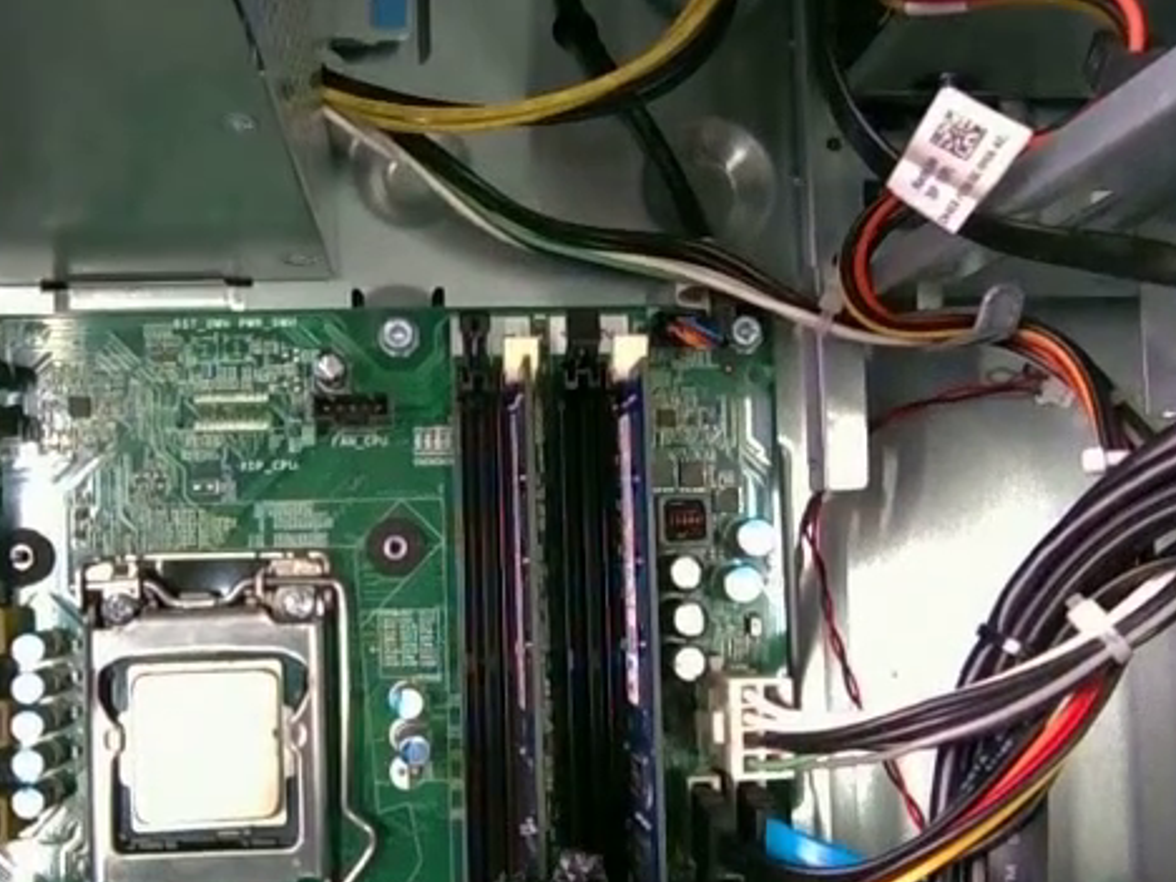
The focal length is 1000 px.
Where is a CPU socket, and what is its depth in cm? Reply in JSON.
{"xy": [219, 662], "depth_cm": 19.6}
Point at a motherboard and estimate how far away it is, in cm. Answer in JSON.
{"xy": [147, 664], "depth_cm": 19.5}
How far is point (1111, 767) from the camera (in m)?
0.23
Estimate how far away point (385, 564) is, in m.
0.20
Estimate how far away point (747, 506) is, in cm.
20.7
